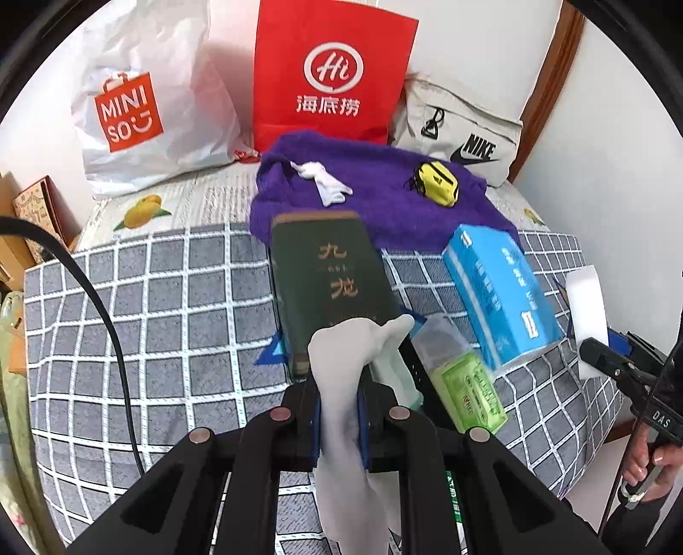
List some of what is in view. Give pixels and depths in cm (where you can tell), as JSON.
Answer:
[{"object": "yellow pouch", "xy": [437, 185], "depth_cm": 33.7}, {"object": "black cable", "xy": [98, 308]}, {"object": "white glove", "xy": [345, 384], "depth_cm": 9.0}, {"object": "sponge", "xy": [587, 308]}, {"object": "blue tissue pack", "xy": [499, 290], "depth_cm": 21.6}, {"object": "white plastic bag", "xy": [144, 102]}]

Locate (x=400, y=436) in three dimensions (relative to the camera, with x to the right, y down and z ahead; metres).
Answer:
(0.019, 0.042, 0.070)

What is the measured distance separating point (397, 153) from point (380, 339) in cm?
38.1

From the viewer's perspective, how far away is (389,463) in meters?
0.06

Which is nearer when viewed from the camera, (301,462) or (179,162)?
(301,462)

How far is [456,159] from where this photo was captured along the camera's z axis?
1.334 feet

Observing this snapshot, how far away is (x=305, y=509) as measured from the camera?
0.443 feet

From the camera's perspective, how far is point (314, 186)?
1.062 feet

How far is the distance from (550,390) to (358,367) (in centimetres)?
29.0

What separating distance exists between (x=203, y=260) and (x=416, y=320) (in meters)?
0.21

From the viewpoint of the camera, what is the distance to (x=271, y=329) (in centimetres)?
21.0

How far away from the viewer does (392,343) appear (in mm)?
126

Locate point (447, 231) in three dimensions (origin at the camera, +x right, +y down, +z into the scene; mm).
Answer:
(125, -75, 274)

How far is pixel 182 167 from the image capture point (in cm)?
27.9

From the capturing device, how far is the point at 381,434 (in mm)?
71

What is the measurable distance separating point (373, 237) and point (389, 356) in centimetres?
16.9

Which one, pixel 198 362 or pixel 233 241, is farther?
pixel 233 241

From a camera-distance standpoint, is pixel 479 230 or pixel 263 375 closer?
pixel 263 375
